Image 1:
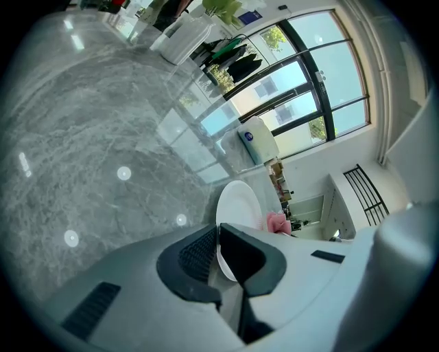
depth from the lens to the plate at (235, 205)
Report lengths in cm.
15.4 cm
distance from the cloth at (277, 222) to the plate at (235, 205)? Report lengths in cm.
8.8 cm
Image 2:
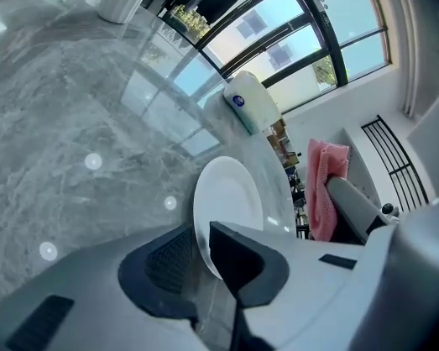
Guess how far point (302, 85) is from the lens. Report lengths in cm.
238.3 cm
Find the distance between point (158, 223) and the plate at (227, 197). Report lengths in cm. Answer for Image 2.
8.6 cm
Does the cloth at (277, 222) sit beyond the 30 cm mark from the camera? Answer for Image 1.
no
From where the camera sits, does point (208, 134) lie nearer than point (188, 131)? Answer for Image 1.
no
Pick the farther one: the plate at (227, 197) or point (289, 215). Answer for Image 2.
point (289, 215)
